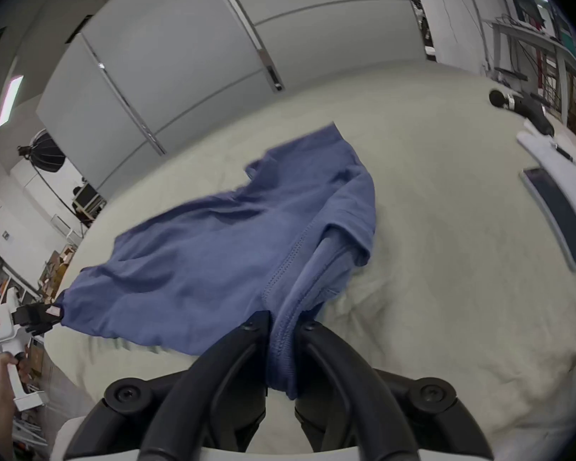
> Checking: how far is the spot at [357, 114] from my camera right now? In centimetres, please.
36.4 centimetres
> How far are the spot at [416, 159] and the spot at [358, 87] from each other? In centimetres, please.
41.8 centimetres
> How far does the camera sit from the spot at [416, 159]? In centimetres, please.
23.3 centimetres
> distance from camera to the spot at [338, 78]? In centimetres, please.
63.8 centimetres
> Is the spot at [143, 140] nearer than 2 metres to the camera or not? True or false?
true
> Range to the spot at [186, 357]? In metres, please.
0.157 metres
